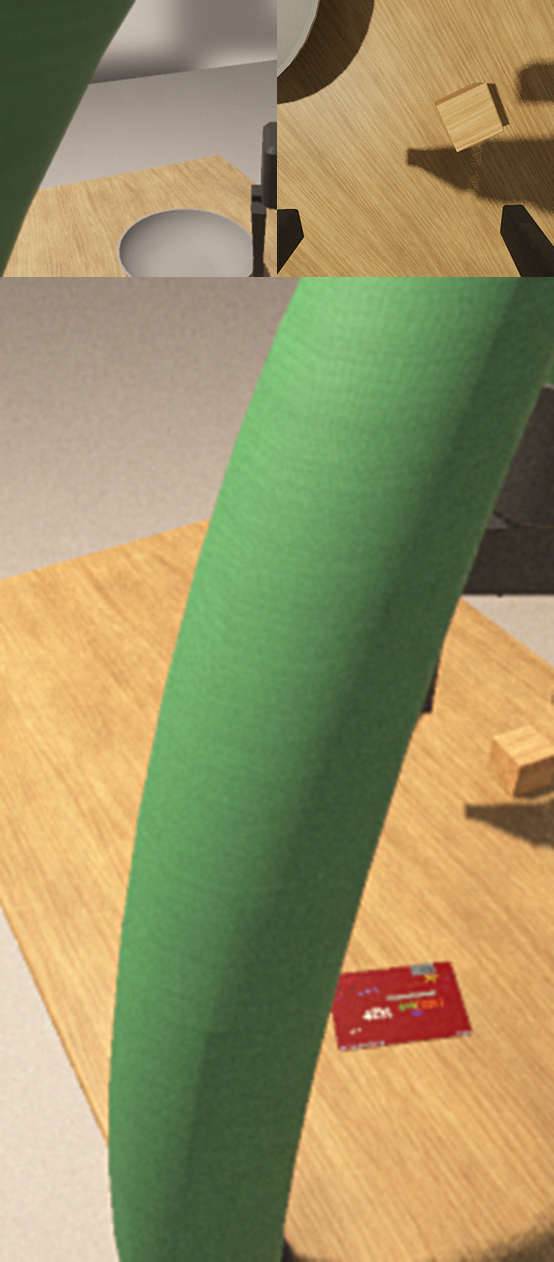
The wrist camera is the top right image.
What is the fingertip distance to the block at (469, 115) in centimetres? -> The block at (469, 115) is 8.7 cm away.
